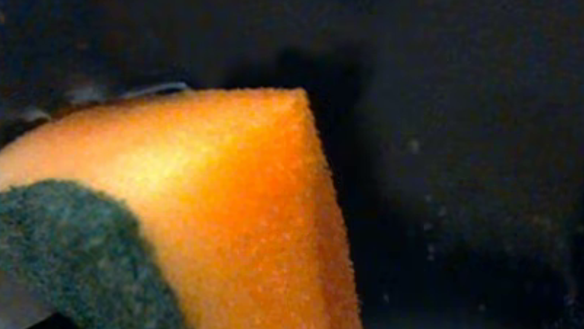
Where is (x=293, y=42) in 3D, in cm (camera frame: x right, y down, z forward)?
(0.1, -2.3, 9.1)

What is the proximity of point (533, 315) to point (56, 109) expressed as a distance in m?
0.107

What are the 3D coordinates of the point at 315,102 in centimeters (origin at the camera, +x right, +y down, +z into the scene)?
(0.5, -1.2, 9.2)

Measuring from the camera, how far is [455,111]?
0.304 feet

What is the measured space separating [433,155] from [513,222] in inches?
0.89

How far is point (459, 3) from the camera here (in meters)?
0.090

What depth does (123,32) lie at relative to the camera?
0.092m

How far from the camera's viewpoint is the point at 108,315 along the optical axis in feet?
0.221

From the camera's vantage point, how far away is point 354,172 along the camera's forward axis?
94 mm

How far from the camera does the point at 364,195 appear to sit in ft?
0.312

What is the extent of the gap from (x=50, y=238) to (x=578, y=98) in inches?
3.82

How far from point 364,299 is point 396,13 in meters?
0.058

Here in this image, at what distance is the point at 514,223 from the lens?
95 mm

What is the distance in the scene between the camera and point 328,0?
3.55 inches
